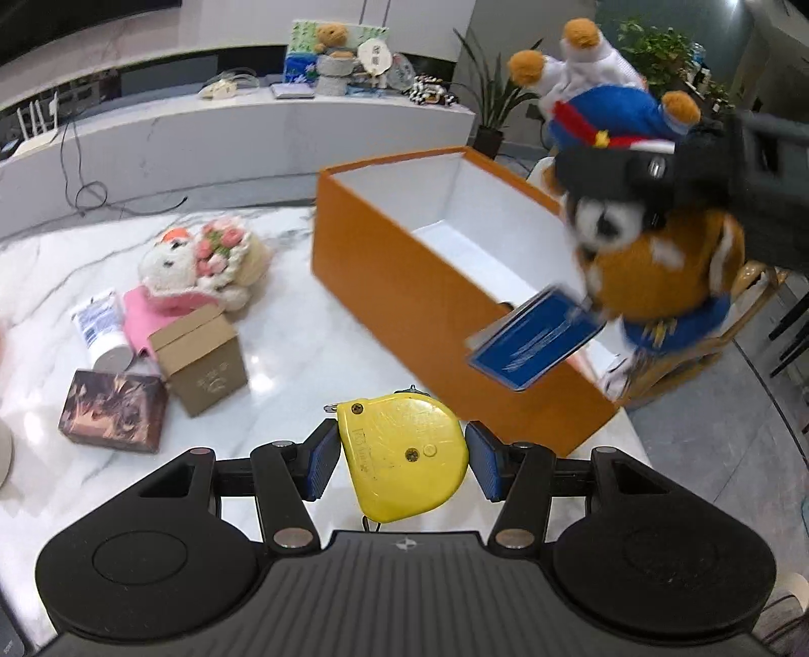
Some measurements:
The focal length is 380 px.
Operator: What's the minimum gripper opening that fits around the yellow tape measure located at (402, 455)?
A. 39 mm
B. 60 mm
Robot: A
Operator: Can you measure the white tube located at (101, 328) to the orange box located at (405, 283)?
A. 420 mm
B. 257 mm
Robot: B
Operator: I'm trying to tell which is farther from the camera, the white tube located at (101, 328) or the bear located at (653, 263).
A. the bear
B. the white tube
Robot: B
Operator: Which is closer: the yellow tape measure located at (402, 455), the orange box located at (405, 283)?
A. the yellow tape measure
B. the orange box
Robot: A
